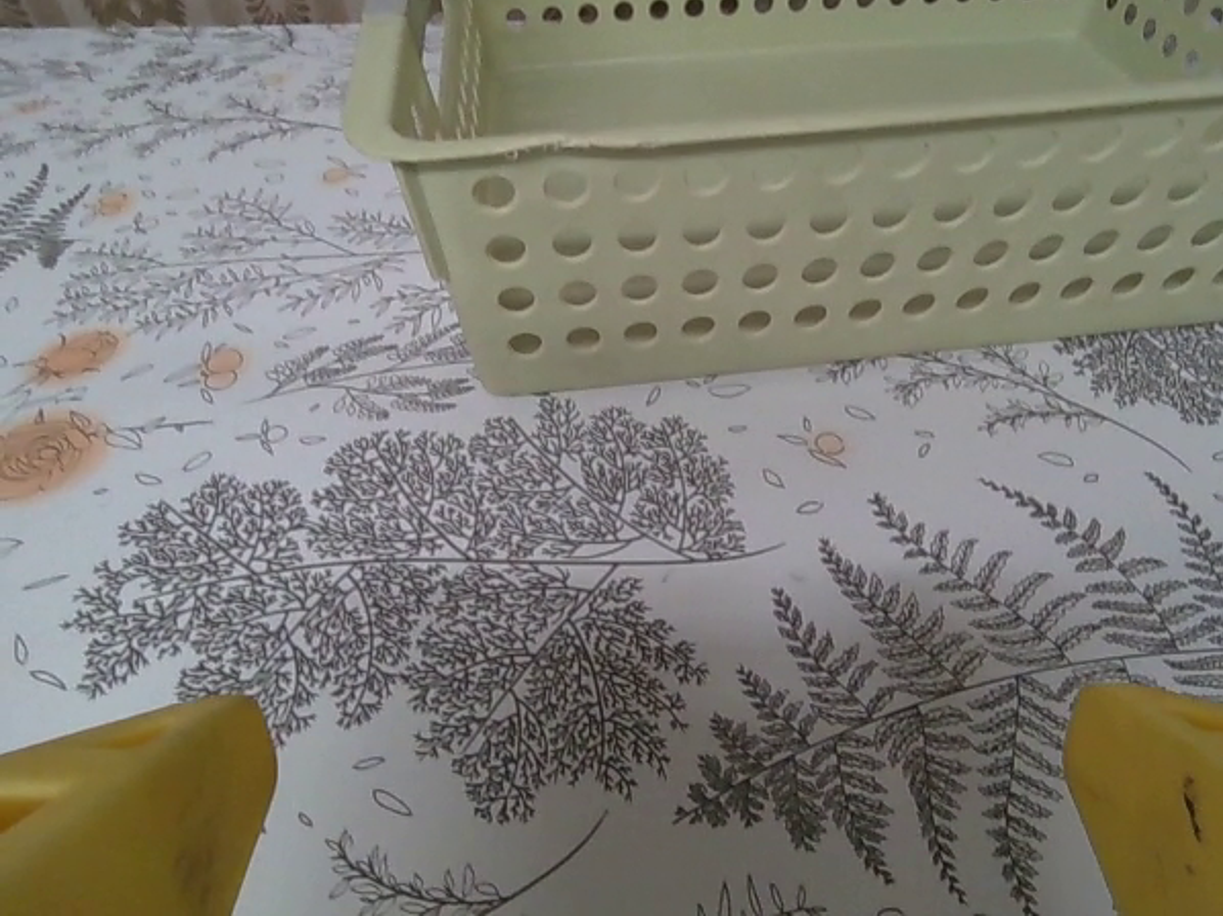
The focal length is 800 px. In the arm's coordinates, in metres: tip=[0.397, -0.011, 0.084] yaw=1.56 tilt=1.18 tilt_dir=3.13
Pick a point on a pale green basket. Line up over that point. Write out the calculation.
Pale green basket: pixel (716, 154)
Spot straight below the gripper: (673, 877)
Gap right in the picture ≈ 0.013 m
Gap up in the picture ≈ 0.117 m
Picture right, in the arm's axes = (cos(yaw), sin(yaw)) = (cos(1.56), sin(1.56)) = (0.011, 1.000)
Picture up, in the arm's axes = (-sin(yaw), cos(yaw)) = (-1.000, 0.011)
Move = gap right × picture right + gap up × picture up = 0.013 × (0.011, 1.000) + 0.117 × (-1.000, 0.011) = (-0.117, 0.014) m
Goal = tip + move = (0.397, -0.011) + (-0.117, 0.014) = (0.280, 0.003) m
Length of the move = √((-0.117)² + 0.014²) = 0.118 m
Lined up before moving (within 0.02 m)? 0.118 ≥ 0.02, so no
